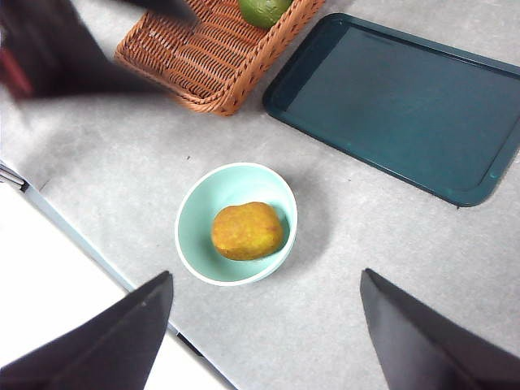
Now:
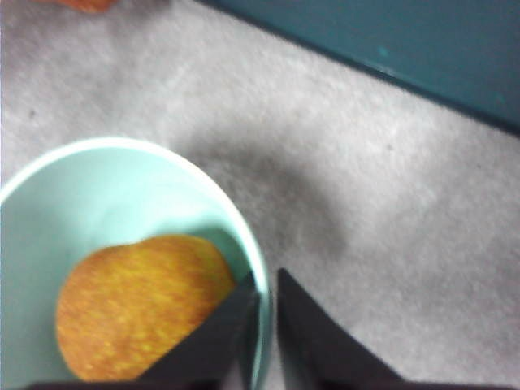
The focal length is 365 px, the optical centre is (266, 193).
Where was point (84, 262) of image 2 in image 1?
[228, 207]
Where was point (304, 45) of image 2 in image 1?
[318, 138]
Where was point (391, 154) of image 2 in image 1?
[350, 182]
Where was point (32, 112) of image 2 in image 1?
[189, 157]
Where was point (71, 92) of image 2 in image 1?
[210, 149]
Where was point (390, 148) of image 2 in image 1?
[350, 180]
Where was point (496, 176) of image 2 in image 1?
[388, 192]
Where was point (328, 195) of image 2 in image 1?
[323, 197]
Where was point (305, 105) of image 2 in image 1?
[316, 161]
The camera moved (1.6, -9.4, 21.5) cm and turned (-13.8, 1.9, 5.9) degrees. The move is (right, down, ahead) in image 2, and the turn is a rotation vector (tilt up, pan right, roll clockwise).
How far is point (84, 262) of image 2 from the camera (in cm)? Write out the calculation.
Same point in image 1: (228, 207)
Lens distortion: small
Corrected for the turn = (228, 207) rotated by (13.8, -1.9, -5.9) degrees = (212, 123)
Disparity in y = 123 - 262 = -139 px
Pixels from centre = 123 - 193 = -70 px
Depth = (focal length * move down - pixels from centre * move ahead) / disparity = (365 * (-9.4) - (-70) * 21.5) / (-139) = (-3431 - (-1505)) / (-139) = -1926 / (-139) = 13.9 cm
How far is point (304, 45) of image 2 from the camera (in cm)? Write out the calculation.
Same point in image 1: (318, 138)
Lens distortion: small
Corrected for the turn = (318, 138) rotated by (13.8, -1.9, -5.9) degrees = (298, 38)
Disparity in y = 38 - 45 = -7 px, too small to triangulate
Estimated depth: about 17.2 cm
